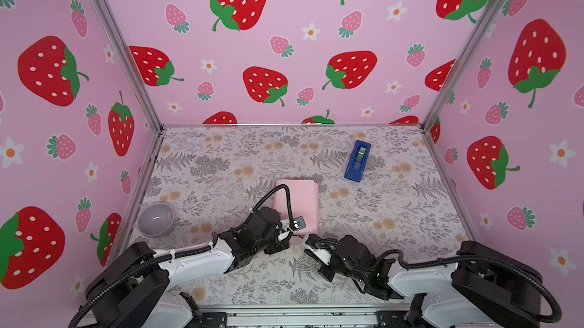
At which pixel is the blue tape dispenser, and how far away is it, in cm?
(357, 162), 104.8 cm
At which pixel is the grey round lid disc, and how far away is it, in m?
(154, 220), 0.934 m
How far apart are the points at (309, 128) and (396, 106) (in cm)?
38.1
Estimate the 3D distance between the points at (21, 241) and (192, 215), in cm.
44.5
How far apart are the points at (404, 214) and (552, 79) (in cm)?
53.7
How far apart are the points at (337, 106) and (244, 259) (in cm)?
78.8
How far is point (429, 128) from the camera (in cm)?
126.1
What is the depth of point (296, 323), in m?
0.773
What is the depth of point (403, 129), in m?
1.238
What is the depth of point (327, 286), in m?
0.827
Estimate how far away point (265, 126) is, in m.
1.237
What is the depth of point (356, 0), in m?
0.874
